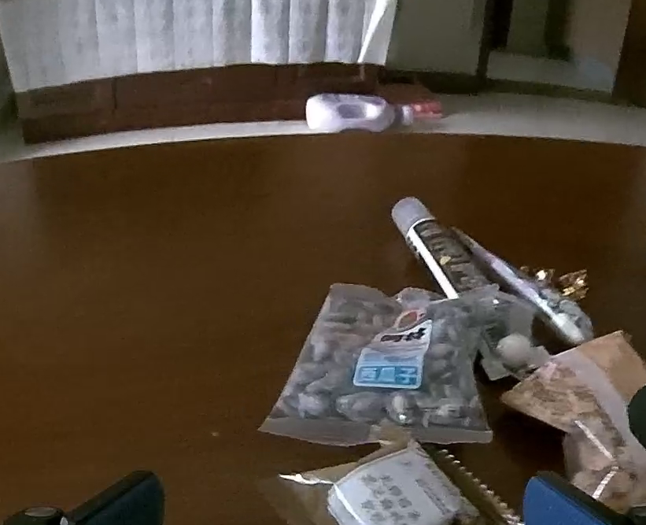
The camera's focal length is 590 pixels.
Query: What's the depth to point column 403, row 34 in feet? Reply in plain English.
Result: I'd say 7.1 feet.
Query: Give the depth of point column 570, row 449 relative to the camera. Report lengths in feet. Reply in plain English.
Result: Looks like 0.6 feet.
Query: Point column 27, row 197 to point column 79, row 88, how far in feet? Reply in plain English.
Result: They're about 4.9 feet apart.
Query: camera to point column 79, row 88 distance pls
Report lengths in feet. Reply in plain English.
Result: 5.5 feet or so.
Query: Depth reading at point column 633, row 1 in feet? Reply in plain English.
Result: 8.0 feet from the camera.
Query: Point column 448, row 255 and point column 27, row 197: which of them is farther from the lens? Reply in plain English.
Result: I'd go with point column 27, row 197.
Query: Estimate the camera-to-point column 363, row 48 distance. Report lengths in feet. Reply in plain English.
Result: Depth: 5.8 feet.
